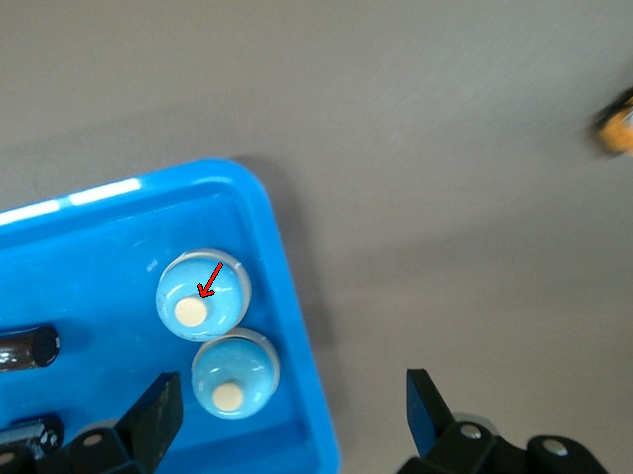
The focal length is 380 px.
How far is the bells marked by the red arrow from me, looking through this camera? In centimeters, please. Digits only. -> 24.3
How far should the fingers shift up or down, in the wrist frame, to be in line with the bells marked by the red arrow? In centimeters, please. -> 1.4 up
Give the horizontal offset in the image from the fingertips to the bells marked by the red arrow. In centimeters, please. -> 6.2 to the left
